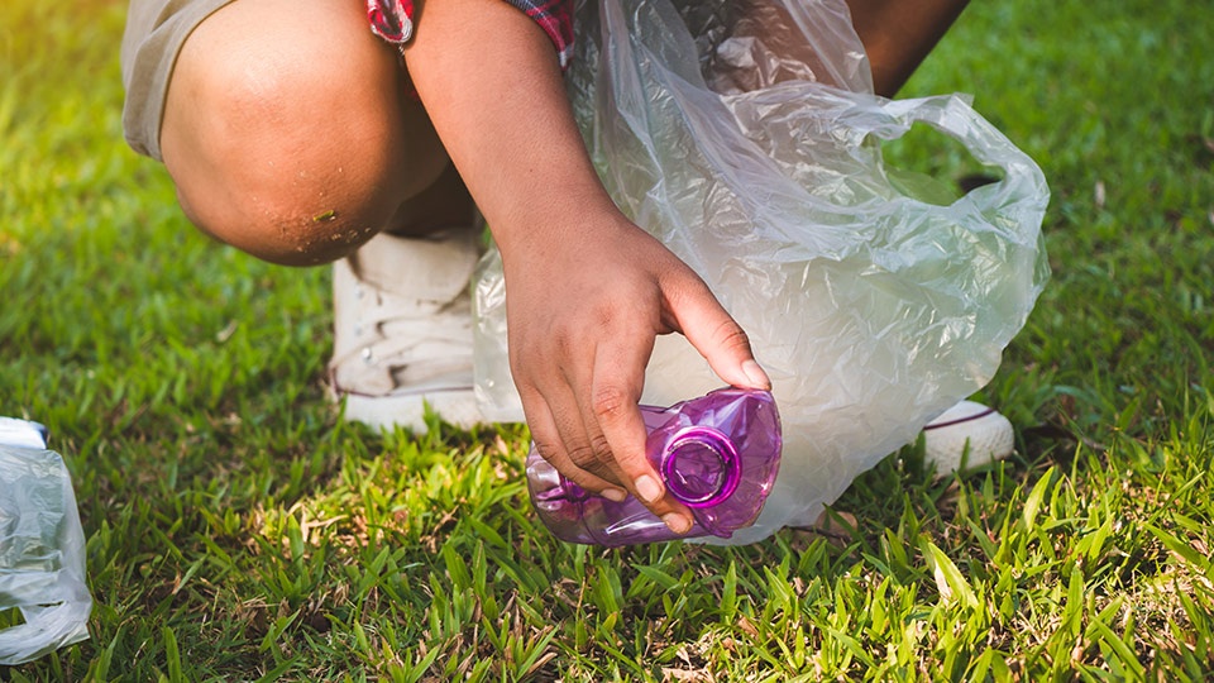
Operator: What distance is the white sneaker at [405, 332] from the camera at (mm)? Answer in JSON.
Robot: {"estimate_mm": 1104}
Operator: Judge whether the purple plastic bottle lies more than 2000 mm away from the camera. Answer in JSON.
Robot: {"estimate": false}
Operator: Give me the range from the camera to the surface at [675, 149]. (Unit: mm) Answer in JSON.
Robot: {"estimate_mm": 897}
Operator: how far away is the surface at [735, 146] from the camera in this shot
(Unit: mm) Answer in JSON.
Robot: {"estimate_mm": 898}
